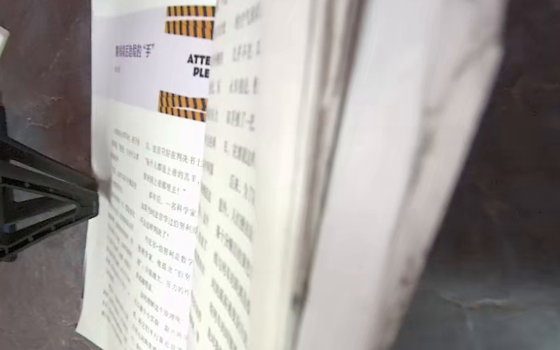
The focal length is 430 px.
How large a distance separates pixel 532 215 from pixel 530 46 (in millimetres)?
52

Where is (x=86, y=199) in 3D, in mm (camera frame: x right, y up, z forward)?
(-135, -17, 289)

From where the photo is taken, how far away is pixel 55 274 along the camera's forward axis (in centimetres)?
39.3

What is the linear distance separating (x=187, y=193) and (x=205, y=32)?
0.082 meters

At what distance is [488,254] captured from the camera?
161mm

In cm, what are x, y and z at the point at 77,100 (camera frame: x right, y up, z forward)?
(-16.8, 5.5, 35.4)

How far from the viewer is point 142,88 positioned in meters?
0.282

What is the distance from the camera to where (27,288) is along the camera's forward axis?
1.434ft

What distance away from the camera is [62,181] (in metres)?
0.278

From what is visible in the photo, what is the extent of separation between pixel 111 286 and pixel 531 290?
27.6 centimetres

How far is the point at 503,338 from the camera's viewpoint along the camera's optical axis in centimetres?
15.7

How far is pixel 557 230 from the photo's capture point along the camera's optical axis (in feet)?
0.487

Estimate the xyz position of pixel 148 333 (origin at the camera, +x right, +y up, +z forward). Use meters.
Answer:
(-0.091, -0.102, 0.280)

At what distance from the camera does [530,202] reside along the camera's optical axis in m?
0.154

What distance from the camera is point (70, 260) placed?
1.217 feet
